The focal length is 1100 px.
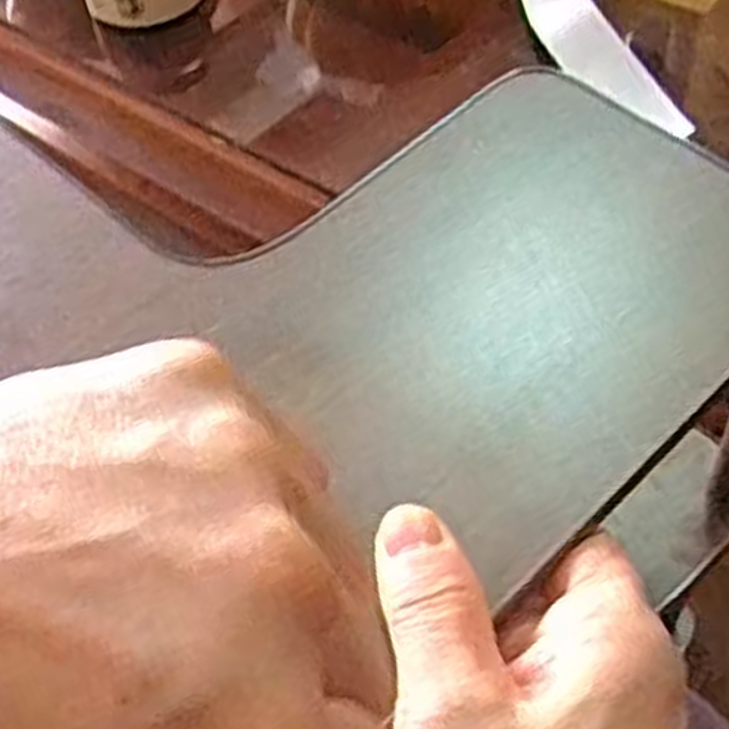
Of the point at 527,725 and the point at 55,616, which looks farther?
the point at 527,725

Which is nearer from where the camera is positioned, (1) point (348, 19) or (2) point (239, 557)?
(2) point (239, 557)

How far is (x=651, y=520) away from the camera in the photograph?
0.43m

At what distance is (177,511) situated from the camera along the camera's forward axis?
0.17 metres

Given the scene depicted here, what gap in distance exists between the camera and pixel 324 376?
423mm

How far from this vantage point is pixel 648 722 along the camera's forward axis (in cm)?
22.5

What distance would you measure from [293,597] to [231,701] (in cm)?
1.7

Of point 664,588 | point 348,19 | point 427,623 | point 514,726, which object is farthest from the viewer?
point 348,19

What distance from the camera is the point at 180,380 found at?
0.604ft

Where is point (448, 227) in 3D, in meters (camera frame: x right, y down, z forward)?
(0.030, -0.049, 0.391)

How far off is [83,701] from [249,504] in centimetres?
3.7

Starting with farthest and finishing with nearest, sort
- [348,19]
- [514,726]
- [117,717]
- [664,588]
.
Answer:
[348,19]
[664,588]
[514,726]
[117,717]

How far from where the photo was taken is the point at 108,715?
151mm

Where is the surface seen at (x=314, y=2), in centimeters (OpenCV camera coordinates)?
(-4.5, -32.5, 98.6)

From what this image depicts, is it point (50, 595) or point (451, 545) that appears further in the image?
point (451, 545)

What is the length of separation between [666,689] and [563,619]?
1.15 inches

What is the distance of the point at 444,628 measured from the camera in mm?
240

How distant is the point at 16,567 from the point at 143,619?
0.02 m

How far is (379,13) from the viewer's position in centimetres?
97.5

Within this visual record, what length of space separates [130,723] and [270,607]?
2.5 centimetres

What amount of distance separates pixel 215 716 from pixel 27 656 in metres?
0.03

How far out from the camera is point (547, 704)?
0.742ft

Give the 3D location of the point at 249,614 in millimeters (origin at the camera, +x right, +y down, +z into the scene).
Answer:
(-16, 36, 157)
